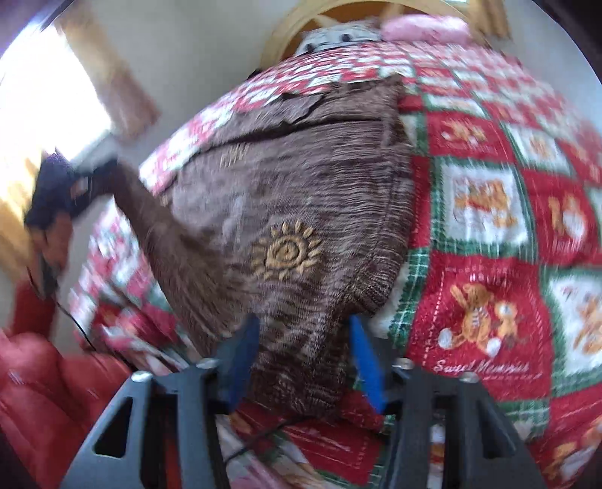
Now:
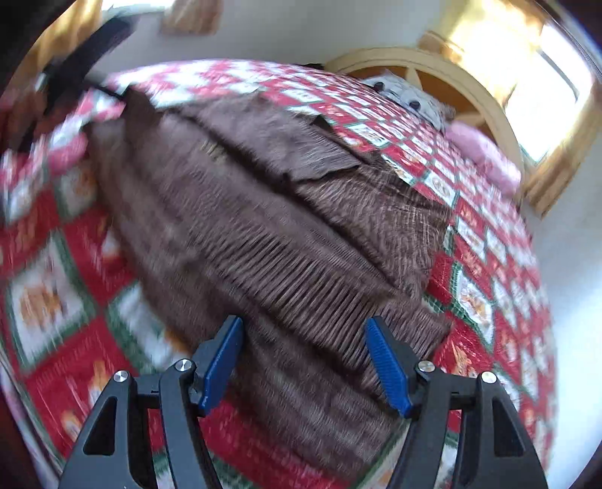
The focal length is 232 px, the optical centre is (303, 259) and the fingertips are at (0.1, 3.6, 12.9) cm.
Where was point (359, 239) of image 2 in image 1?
[341, 115]
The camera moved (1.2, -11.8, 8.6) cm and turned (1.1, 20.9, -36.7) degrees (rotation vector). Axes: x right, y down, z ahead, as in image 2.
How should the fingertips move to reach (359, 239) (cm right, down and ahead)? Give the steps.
Same point in image 1: (341, 115)
Lens distortion: too large to triangulate
Depth ≈ 18.1 cm
Right of the camera = (x − centre x) × depth ÷ focal length = (359 − 303) × 18.1 ÷ 232 = 4.4 cm
Down from the camera = (y − centre y) × depth ÷ focal length = (239 − 259) × 18.1 ÷ 232 = -1.6 cm
From the fingertips = (right, down, depth) − fingertips = (4.4, -1.6, 18.1) − (0.1, 3.6, 12.9) = (4.3, -5.2, 5.2) cm
Between the fingers? no
